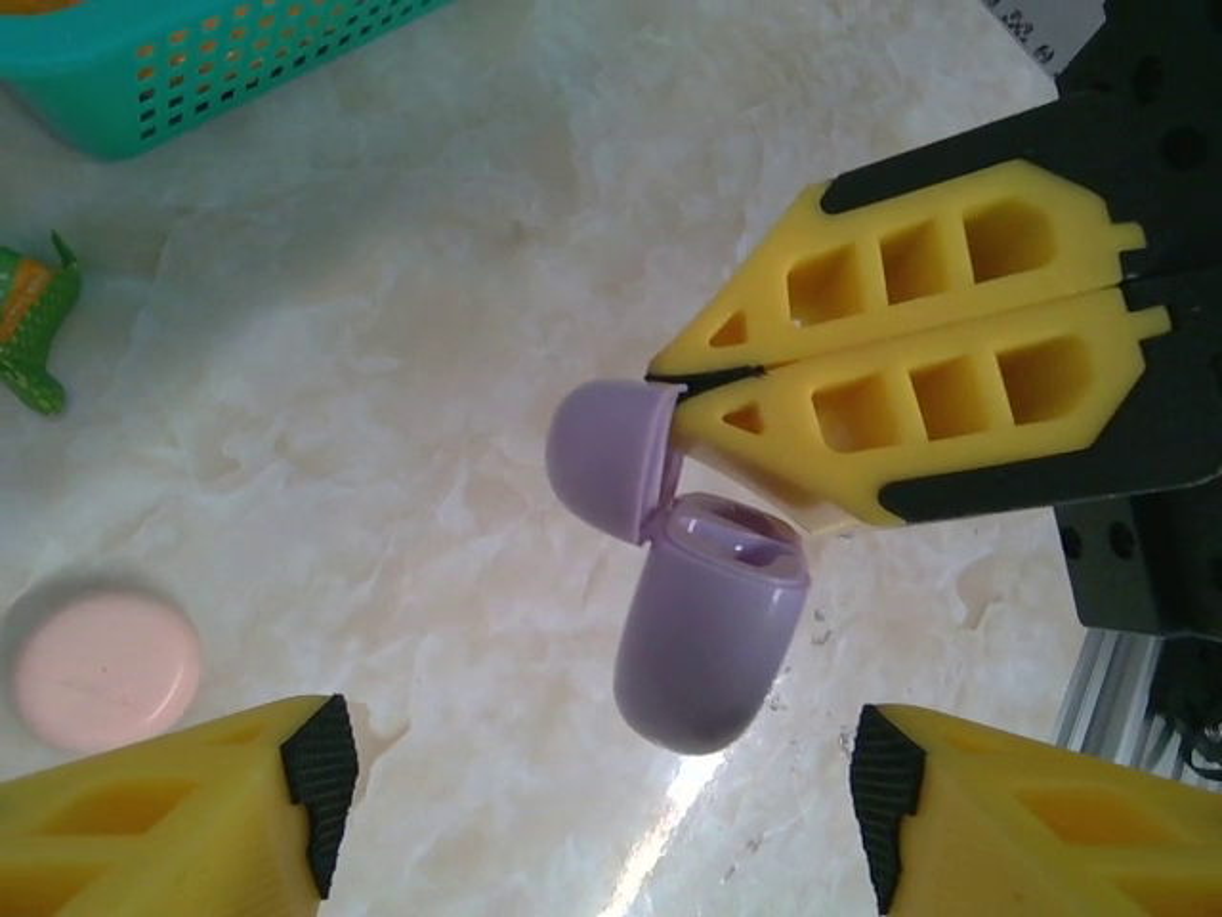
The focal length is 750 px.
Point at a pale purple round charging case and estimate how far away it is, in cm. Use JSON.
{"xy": [722, 587], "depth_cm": 8.7}
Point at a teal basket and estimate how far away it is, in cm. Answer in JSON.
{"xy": [121, 75], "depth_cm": 21.4}
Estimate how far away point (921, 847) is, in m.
0.08
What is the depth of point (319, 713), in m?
0.08
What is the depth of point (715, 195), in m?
0.37
